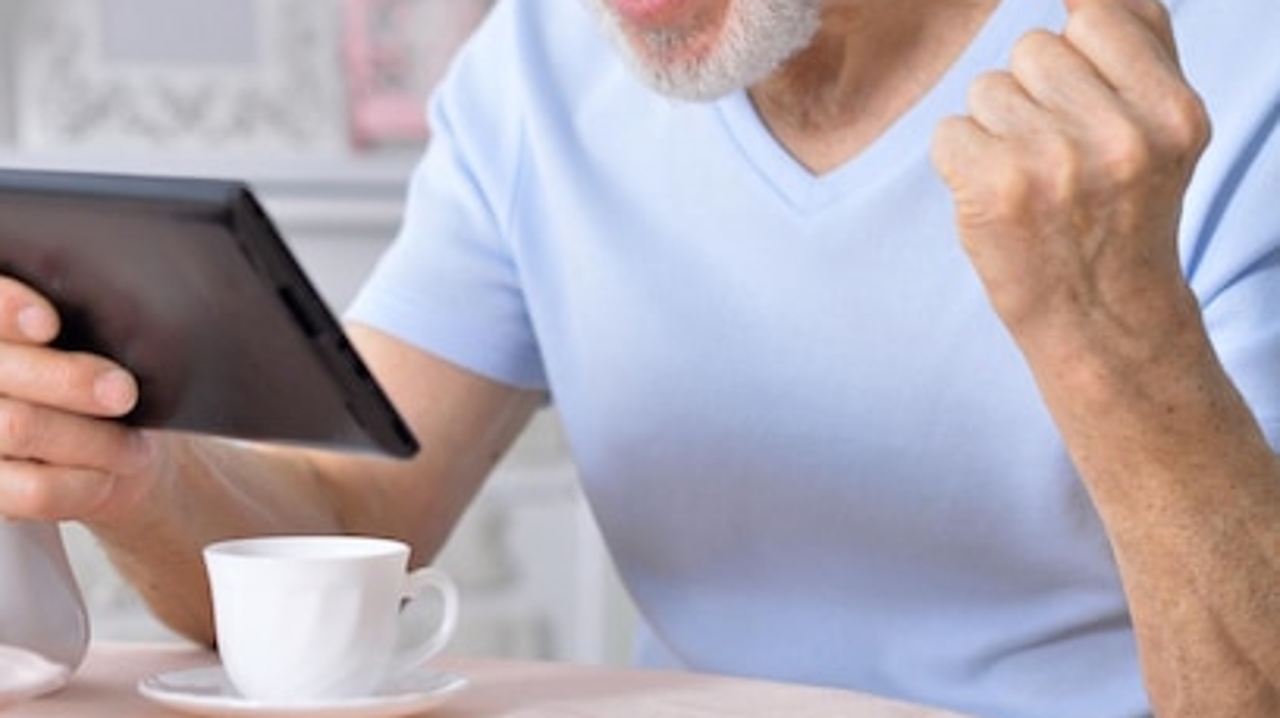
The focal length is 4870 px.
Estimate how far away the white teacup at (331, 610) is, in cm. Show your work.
Edge pixels: (213, 620), (457, 620)
Real size ≈ 8.9 cm
Apparent size = 457 − 213 = 244 px
Depth = focal length × real size ÷ apparent size = 4870 × 8.9 ÷ 244 = 177.6 cm
